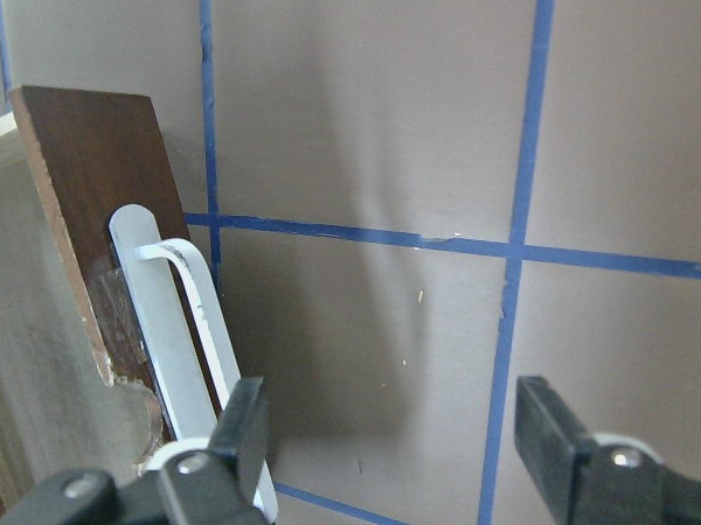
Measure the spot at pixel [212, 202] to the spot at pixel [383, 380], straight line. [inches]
7.6
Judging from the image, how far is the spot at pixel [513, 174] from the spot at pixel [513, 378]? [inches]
5.3
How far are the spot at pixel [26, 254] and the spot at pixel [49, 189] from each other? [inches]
5.6
